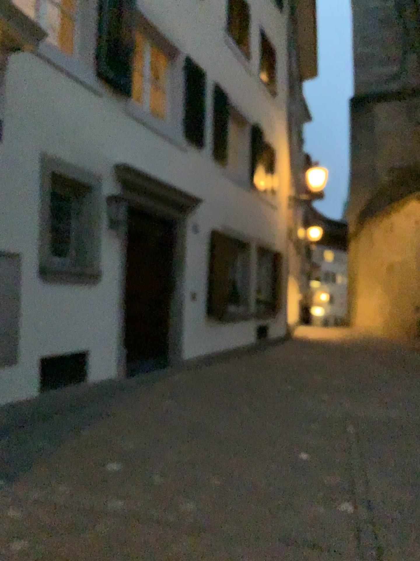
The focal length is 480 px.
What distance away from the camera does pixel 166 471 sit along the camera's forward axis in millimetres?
3471

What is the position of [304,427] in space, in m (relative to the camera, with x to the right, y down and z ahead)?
(0.94, 1.51, 4.73)

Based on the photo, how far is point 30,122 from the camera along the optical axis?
4500 millimetres

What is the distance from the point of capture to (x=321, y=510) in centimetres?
300

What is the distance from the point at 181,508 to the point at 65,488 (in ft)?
2.60

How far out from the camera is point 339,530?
2768 mm

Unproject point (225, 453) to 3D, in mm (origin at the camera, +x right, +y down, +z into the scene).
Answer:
(132, 1461, 3898)

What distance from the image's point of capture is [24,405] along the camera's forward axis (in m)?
4.53

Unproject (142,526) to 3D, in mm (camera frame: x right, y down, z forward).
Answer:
(-378, 1420, 2699)

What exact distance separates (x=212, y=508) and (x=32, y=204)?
3.15 meters

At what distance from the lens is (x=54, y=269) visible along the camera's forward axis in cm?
487

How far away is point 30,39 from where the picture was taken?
3.10 metres

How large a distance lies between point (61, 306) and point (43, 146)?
5.28ft

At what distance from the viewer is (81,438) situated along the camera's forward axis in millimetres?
4051

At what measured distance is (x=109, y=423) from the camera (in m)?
4.50
